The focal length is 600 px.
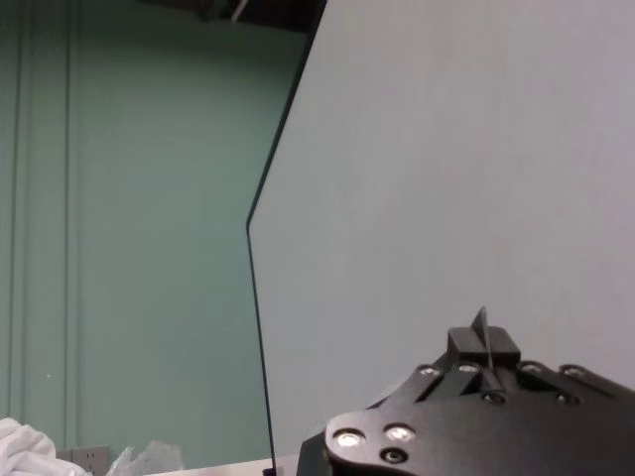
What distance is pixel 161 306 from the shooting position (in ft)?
5.268

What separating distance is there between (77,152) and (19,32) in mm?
408

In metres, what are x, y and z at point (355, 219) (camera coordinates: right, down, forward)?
(0.025, -0.023, 0.510)

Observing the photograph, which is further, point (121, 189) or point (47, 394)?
point (121, 189)

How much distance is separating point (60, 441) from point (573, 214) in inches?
56.28

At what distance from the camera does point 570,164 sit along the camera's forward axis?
0.860ft

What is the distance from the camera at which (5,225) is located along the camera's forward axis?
1.523 meters

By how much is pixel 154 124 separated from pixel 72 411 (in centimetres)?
84.4

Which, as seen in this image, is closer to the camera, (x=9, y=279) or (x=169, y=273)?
(x=9, y=279)

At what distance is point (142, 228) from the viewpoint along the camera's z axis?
166.6cm

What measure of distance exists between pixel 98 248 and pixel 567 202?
150.8cm

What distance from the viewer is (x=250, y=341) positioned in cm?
167.0

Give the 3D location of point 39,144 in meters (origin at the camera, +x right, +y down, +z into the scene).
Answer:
(-0.776, -0.276, 1.638)

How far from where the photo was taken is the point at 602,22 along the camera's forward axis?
24.5cm

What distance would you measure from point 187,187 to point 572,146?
1.598 meters

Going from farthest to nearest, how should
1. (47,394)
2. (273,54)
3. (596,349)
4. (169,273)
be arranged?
(273,54) → (169,273) → (47,394) → (596,349)

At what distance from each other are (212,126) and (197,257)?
445 mm

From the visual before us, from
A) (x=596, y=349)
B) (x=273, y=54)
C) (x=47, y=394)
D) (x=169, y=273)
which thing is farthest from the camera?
(x=273, y=54)

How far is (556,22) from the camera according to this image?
0.878 ft

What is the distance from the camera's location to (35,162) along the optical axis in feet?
5.299

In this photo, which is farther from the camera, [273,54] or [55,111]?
[273,54]

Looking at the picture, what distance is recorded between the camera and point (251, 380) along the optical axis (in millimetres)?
1629

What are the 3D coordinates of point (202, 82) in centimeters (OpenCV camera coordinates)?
(-39.5, -52.3, 193.0)
